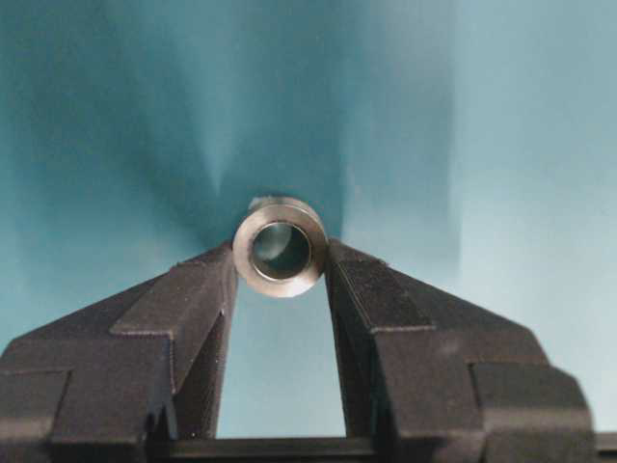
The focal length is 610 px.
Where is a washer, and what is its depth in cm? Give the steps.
Pixel: (281, 282)
Edges: (273, 296), (284, 197)
Size in pixels = √((284 − 273)² + (296 − 197)²) = 100 px
Real size ≈ 2.2 cm
Distance = focal length × real size / size in pixels = 610 × 2.2 / 100 = 13.4 cm
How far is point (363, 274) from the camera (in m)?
0.098
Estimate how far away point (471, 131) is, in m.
0.137
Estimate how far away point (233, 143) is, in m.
0.136
